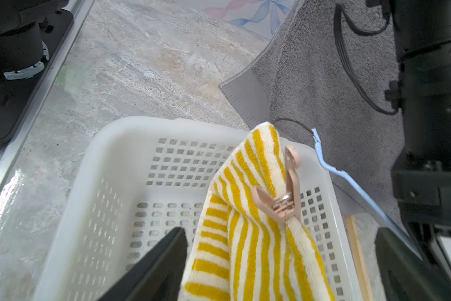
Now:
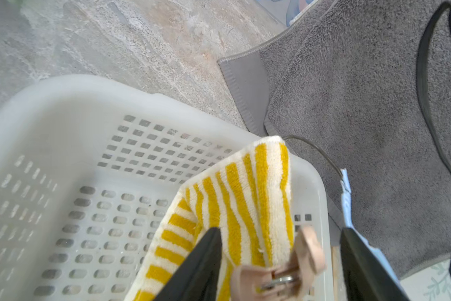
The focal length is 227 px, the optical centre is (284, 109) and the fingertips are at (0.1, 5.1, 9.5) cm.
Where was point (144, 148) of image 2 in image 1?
[177, 162]
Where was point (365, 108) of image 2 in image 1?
[346, 90]
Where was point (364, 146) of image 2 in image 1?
[356, 122]
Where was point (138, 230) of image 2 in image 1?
[185, 228]
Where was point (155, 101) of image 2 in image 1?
[177, 124]
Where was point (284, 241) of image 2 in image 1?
[282, 184]
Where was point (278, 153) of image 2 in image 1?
[268, 132]
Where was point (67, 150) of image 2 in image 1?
[125, 174]
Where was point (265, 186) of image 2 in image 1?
[263, 154]
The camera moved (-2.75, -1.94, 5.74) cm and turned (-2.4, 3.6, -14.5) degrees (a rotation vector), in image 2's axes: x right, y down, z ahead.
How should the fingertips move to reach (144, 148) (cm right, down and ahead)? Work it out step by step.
Same point in image 1: (177, 162)
Lens distortion: small, but non-square pixels can throw off triangulation
Estimated depth ≈ 19.3 cm
Right of the camera ≈ -11.8 cm
Down from the camera ≈ 3.1 cm
From the fingertips = (right, down, depth) − fingertips = (-11.8, 3.1, 19.3) − (0.1, 5.1, 9.5) = (-11.9, -2.0, 9.8) cm
Between the fingers? no
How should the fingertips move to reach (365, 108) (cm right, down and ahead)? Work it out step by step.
Same point in image 1: (346, 90)
Lens distortion: small
With the camera's turn undone = (346, 90) rotated by (2.4, -3.6, 14.5) degrees = (335, 95)
Disparity in x = 335 − 365 = -30 px
Pixels from centre = 335 − 284 = 51 px
Depth = (focal length × move right − pixels from centre × move ahead) / disparity = (227 × (-2.75) − 51 × 5.74) / (-30) = (-624.25 − 292.74) / (-30) = -916.99 / (-30) = 30.6 cm
Right of the camera = (x − centre x) × depth / focal length = (365 − 284) × 30.6 / 227 = 10.9 cm
Down from the camera = (y − centre y) × depth / focal length = (108 − 109) × 30.6 / 227 = -0.1 cm
From the fingertips = (right, down, depth) − fingertips = (10.9, -0.1, 30.6) − (0.1, 5.1, 9.5) = (10.8, -5.2, 21.1) cm
Between the fingers? no
